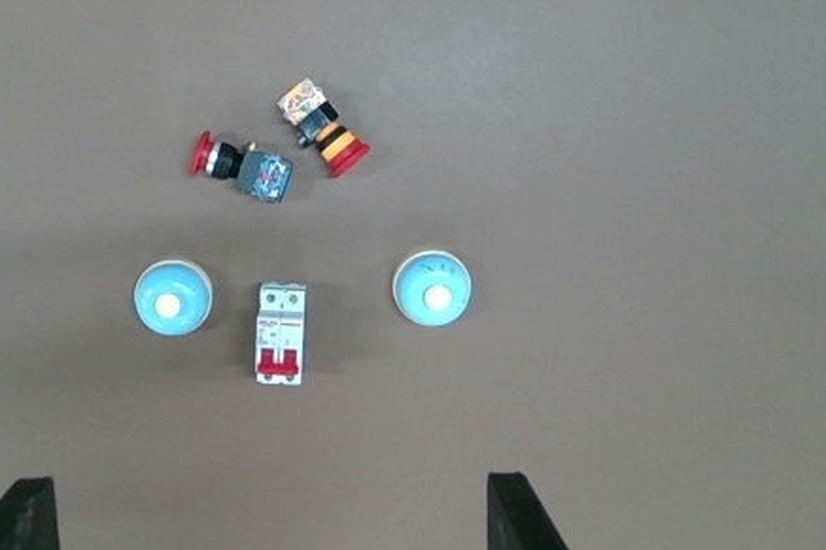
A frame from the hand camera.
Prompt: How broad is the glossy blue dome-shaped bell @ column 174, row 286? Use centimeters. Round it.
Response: 6

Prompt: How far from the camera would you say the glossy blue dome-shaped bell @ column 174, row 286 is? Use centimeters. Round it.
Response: 58

